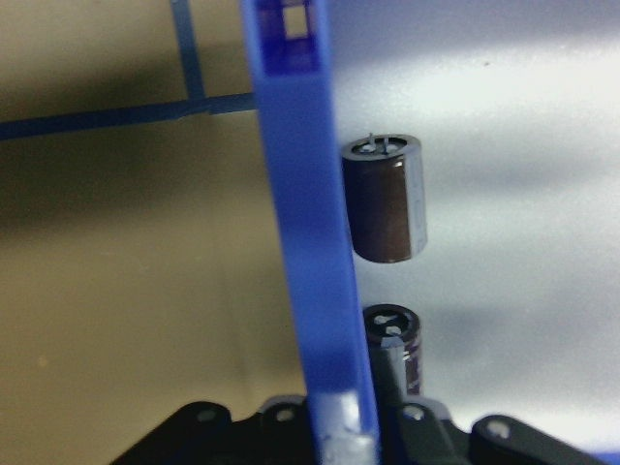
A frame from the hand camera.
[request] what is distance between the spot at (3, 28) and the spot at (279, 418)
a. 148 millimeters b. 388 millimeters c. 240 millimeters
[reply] c.
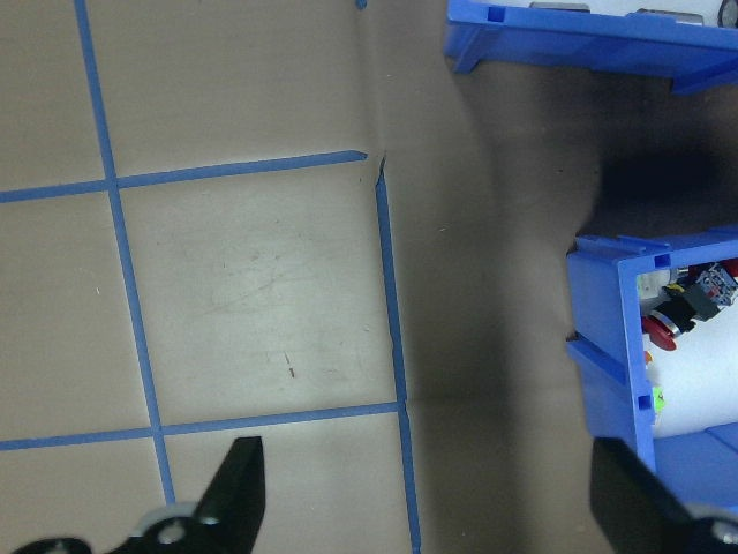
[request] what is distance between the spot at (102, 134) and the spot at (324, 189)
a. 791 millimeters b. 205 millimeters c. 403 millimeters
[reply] b.
